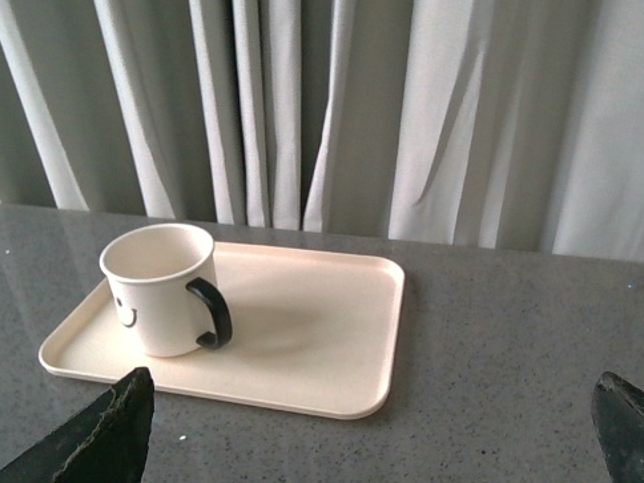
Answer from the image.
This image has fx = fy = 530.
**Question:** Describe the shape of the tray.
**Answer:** rectangle with rounded corners

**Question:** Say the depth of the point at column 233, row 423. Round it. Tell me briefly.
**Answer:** I'd estimate 0.40 m.

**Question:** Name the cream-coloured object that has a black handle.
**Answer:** a mug

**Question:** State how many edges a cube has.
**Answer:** A cube has 12 edges.

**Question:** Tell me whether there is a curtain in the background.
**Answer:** Yes, a curtain hangs in the background.

